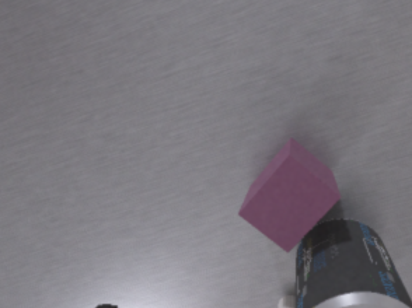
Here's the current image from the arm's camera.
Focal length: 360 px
[request] What depth does the camera see the block located at 290,196 at in centimetres? Digits only.
[reply] 21.3
[request] Depth to the spot at pixel 41,288, please. Measure in centimetres. Digits only.
[reply] 35.5
[request] Say which is more distant from the camera: the spot at pixel 347,34 or the spot at pixel 226,160.
[reply] spot at pixel 226,160
[request] quick check: the spot at pixel 237,136 or the spot at pixel 91,248 closer to cam?
[reply] spot at pixel 237,136
[request] Camera-to-spot at pixel 38,250 range in centimetres? Digits only.
[reply] 34.5
